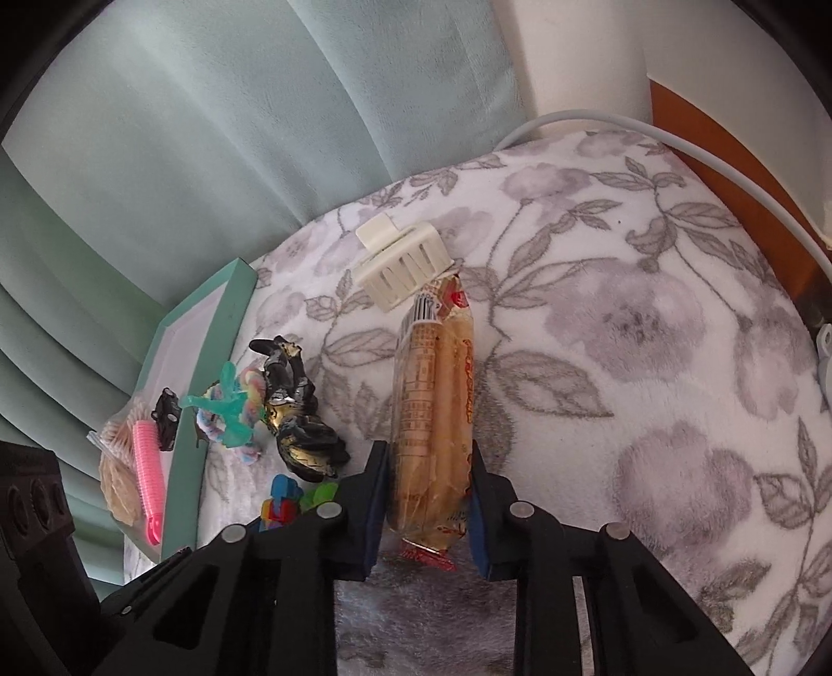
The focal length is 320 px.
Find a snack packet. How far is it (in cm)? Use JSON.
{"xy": [434, 350], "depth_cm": 10.4}
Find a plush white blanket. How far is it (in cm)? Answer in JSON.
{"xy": [648, 390], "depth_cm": 10.1}
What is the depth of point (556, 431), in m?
0.112
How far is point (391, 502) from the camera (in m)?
0.091
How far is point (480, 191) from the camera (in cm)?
19.9
